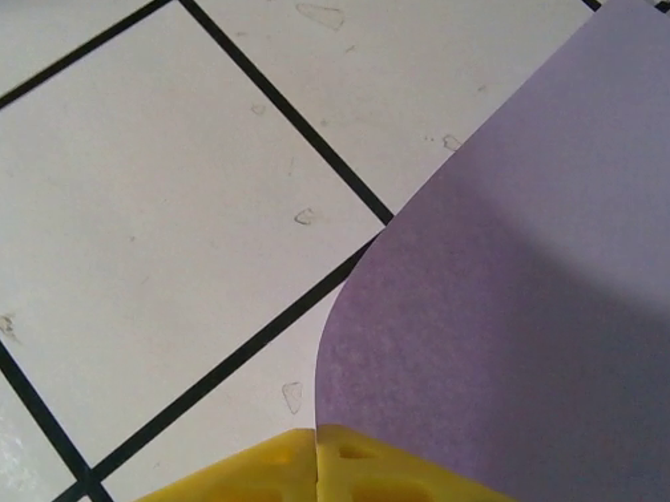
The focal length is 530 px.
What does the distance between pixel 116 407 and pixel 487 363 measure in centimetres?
9.3

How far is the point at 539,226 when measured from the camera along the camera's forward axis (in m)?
0.147

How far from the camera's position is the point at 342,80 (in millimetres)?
157

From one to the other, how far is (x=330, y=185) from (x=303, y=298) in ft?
0.107

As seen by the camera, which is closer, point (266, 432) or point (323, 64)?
point (266, 432)

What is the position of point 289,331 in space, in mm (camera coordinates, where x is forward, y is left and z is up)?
(135, 12, -21)

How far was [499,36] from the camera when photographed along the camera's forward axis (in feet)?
0.544

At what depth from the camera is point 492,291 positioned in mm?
140

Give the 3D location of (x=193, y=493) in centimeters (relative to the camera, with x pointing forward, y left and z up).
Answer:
(6.7, 1.9, -3.2)

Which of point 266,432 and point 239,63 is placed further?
point 239,63

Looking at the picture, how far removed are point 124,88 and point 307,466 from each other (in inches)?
4.83

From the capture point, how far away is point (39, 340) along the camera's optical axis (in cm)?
12.8

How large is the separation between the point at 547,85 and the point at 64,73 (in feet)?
0.470

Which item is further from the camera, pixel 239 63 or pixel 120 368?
pixel 239 63

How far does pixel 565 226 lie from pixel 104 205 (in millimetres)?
126

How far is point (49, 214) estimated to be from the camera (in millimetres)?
137

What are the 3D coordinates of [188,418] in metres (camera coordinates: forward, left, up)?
(0.126, 0.036, -0.041)

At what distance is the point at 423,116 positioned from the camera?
156 millimetres

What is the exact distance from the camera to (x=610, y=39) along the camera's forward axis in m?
0.169

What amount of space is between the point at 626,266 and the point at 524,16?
8.3 cm

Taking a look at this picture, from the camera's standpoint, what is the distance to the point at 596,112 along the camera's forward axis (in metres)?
0.161
